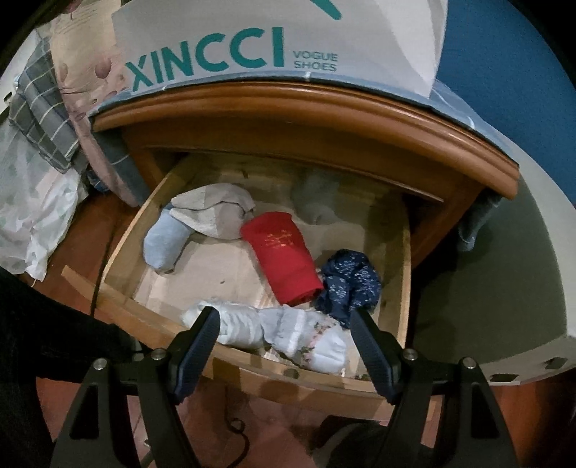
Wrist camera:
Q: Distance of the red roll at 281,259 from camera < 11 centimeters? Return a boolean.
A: False
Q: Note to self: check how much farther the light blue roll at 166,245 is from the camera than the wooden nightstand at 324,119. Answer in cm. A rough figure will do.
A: 14 centimeters
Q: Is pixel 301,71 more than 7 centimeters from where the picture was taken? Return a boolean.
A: True
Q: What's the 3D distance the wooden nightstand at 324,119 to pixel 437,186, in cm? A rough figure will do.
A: 13 centimeters
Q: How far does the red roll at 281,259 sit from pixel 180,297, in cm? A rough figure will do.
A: 15 centimeters
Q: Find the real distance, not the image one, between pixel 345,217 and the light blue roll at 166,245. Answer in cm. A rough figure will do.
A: 27 centimeters
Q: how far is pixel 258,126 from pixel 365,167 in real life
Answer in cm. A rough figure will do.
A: 10 centimeters
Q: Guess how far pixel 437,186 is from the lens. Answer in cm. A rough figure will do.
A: 17 centimeters
